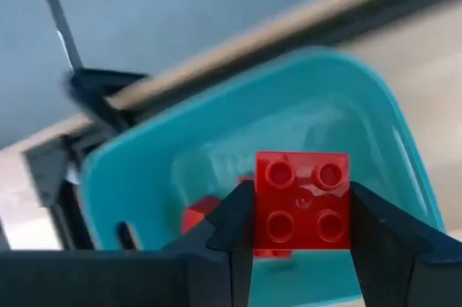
claw tip to the square red block seen at x=303, y=205 distance: 0.019 m
